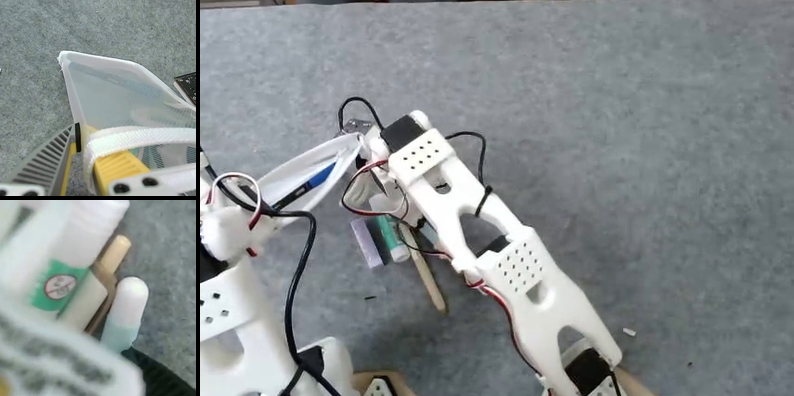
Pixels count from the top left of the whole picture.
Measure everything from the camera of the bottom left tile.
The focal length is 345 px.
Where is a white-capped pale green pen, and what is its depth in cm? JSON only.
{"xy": [129, 301], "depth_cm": 10.7}
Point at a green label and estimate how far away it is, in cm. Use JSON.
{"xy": [58, 284], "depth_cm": 9.8}
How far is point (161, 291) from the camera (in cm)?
11.1
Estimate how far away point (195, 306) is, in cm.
11.3
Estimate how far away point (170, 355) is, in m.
0.125
